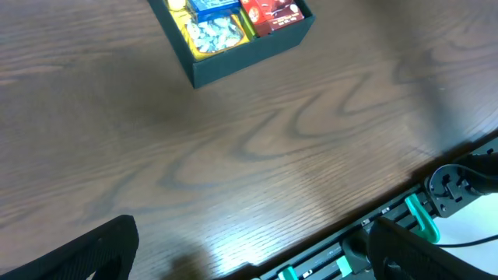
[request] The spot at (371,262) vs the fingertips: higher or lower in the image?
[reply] The spot at (371,262) is lower in the image.
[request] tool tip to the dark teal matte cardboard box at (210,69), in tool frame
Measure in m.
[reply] 0.058 metres to the left, 0.004 metres up and 0.300 metres forward, gripper frame.
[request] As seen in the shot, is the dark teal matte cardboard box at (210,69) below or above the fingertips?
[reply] The dark teal matte cardboard box at (210,69) appears above the fingertips in the shot.
